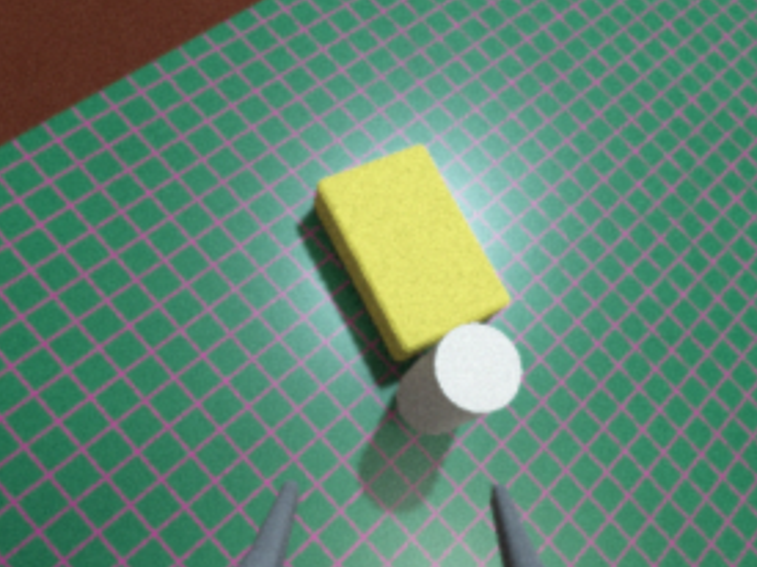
State the distance between the gripper fingertips and the cylinder at (461,381). Answer in cm. -> Estimated at 14.2 cm.
Is my end effector aligned on the spot at (202,337) inside 4 cm? -> no
How should the TCP move, along its own three axes, to reach the spot at (59,494)? Answer in cm. -> Approximately 15.2 cm to the left, 9.3 cm down and 13.6 cm forward.
If we only count the gripper's forward direction, how far is the sponge at (408,251) from the fingertips? Answer in cm. -> About 21.2 cm along the axis.
distance left right from fingers to the sponge at (408,251)? Answer in cm. -> 0.4 cm to the right, more or less.
